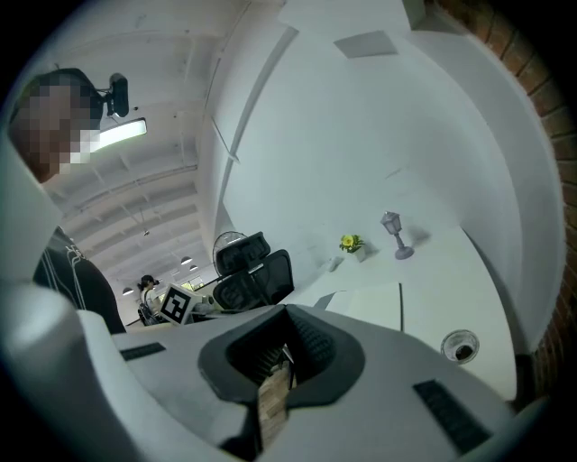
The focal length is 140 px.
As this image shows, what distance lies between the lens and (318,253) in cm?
94.4

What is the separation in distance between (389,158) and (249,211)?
4.482 feet

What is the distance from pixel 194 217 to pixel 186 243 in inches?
45.67

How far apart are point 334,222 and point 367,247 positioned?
23.2 centimetres

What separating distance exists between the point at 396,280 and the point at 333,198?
505 mm

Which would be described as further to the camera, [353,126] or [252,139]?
[252,139]

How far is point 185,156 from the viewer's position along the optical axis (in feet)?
6.894

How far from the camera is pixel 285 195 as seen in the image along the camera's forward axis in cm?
98.1

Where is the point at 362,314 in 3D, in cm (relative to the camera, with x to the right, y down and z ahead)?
(19.3, 21.3, 29.6)

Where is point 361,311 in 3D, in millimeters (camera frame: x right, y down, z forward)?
(196, 214, 311)

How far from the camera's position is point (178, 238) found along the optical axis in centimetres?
406.6

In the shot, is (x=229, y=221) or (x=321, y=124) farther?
(x=229, y=221)

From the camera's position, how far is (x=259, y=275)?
0.753 metres

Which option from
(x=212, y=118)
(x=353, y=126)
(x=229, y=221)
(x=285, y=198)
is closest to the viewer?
(x=353, y=126)

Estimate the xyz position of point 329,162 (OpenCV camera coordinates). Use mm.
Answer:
(214, -364, 647)

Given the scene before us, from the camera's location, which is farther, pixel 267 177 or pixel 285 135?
pixel 267 177

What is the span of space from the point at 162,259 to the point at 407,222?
20.265 ft

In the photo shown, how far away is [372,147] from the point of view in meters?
0.472

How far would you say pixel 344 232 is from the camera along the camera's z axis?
0.735m

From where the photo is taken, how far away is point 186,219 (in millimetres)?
3912

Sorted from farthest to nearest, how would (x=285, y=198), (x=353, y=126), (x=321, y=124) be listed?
(x=285, y=198)
(x=321, y=124)
(x=353, y=126)

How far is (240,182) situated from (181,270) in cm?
504.2

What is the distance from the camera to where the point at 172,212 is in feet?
11.269
